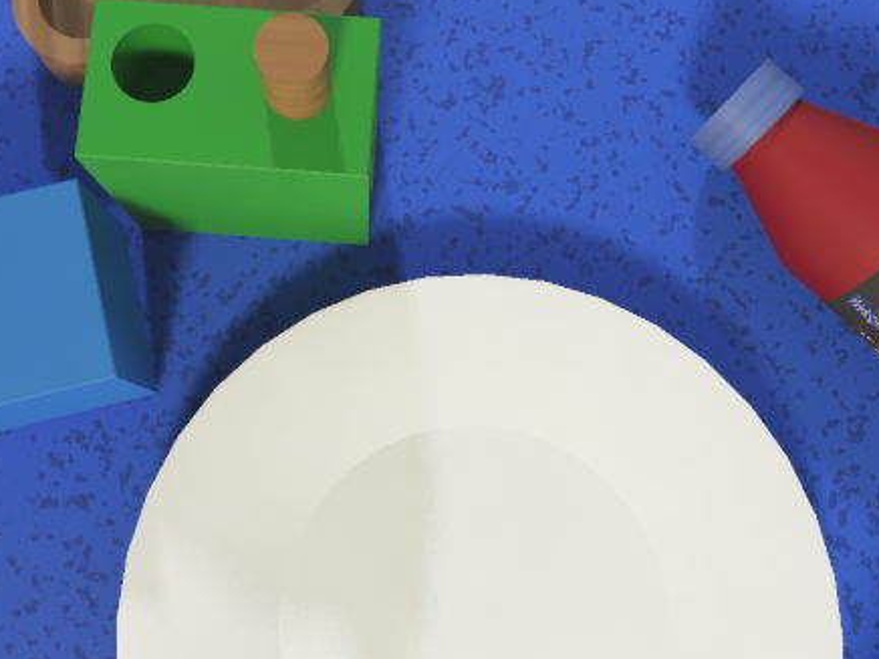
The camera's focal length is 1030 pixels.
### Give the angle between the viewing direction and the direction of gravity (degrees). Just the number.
9

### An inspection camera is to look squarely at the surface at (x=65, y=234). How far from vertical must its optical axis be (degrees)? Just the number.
0

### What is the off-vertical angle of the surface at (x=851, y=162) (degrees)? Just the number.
70

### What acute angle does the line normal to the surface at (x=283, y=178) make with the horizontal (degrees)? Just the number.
2

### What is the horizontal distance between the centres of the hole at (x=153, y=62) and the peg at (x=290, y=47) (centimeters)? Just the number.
3.4

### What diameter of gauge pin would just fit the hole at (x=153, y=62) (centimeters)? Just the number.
1.9

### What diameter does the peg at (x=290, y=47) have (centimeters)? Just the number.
1.6

